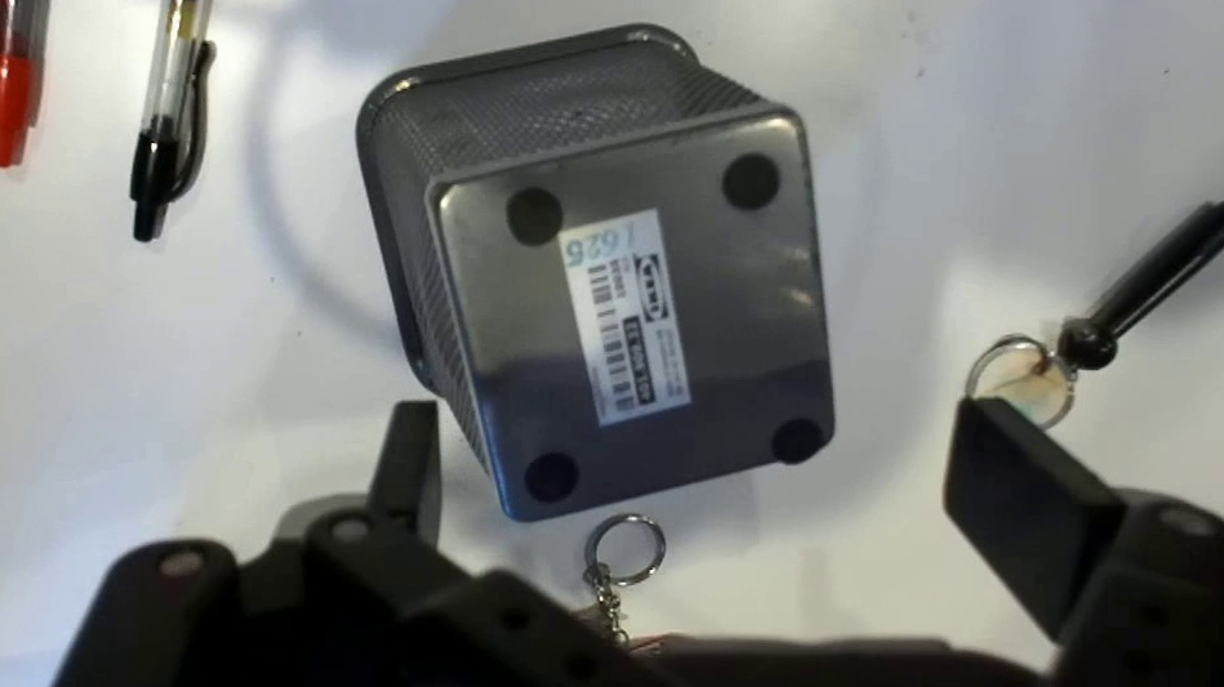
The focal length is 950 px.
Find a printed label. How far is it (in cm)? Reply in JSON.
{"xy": [615, 259], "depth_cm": 16.7}
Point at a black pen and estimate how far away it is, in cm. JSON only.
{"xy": [174, 111], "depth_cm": 24.7}
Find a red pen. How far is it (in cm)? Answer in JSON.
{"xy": [8, 34], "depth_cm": 23.3}
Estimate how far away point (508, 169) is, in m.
0.161
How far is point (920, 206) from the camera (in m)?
0.291
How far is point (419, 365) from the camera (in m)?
0.281
